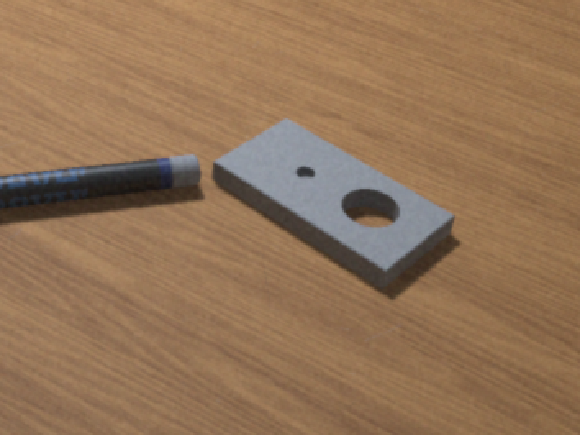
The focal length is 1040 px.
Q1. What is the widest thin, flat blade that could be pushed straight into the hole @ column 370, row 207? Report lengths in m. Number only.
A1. 0.02

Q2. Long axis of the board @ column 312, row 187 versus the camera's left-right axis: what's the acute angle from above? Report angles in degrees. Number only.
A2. 40

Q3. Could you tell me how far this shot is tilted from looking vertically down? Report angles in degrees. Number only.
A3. 50

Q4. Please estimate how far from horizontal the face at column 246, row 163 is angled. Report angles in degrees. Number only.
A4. 0

